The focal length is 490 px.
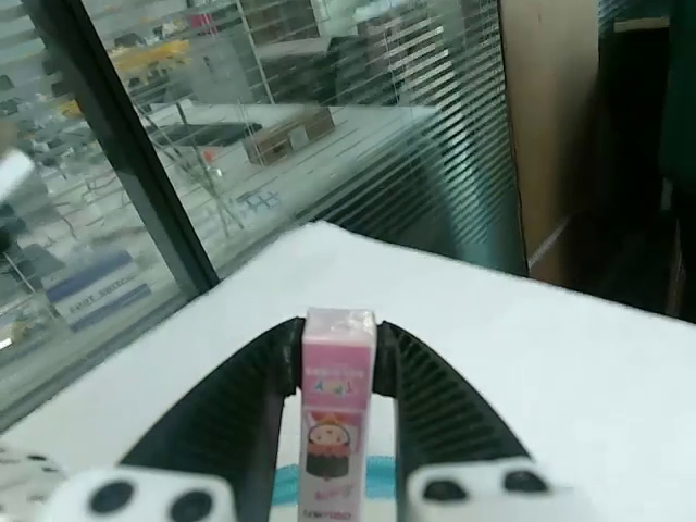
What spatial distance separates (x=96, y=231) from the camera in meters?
0.64

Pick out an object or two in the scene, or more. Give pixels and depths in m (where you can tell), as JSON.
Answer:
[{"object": "dark slanted frame post", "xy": [119, 143], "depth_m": 0.604}, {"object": "wooden panel", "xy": [548, 119], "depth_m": 1.265}, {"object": "glass wall", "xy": [272, 131]}, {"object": "pink rectangular eraser", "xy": [333, 413], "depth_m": 0.129}]

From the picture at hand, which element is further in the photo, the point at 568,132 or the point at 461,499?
the point at 568,132

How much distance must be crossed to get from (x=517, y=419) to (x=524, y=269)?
3.537ft

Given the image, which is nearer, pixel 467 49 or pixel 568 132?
pixel 467 49

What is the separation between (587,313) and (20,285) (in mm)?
645

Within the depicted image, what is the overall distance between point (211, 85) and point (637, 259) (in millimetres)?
1440

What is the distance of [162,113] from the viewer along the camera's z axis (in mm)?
638

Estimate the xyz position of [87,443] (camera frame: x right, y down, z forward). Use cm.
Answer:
(-27.1, 18.2, 49.1)

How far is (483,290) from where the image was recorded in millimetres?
527

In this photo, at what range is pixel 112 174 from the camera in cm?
62.8

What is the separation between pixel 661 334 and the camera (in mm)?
424

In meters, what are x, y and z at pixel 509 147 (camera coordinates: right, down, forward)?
(0.366, -0.276, 1.190)

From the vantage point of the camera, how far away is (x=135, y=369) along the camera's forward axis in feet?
1.87

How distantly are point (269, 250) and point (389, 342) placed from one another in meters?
0.61

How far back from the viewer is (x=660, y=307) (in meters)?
1.39

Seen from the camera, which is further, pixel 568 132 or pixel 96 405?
pixel 568 132

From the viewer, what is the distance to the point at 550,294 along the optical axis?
499mm
